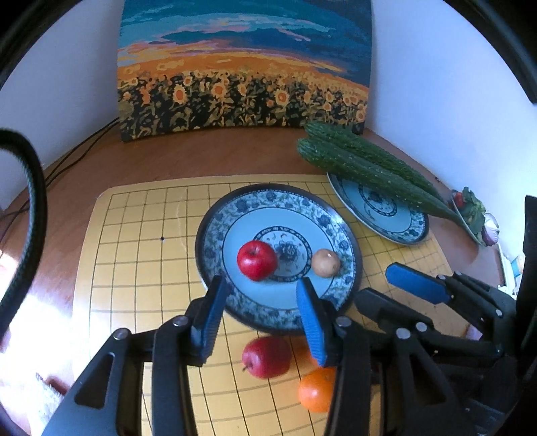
<question>If the robot turned its wrist camera as little as possible so that the yellow grid board seen at (137, 277) just slipped out of view, would it turn left or right?</question>
<answer>right</answer>
<question>Of the left or right border of the picture, which does the yellow grid board seen at (137, 277) sit nearer to?</question>
<answer>left</answer>
<question>If this photo were rotated 180 degrees, would the blue-patterned plate seen at (390, 218) end up left of centre?</question>
<answer>yes</answer>
<question>First claim: the red apple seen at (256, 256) is nearer the camera than the sunflower painting. Second claim: the sunflower painting is nearer the camera than the red apple. Which is true, the second claim or the first claim?</question>
<answer>the first claim</answer>
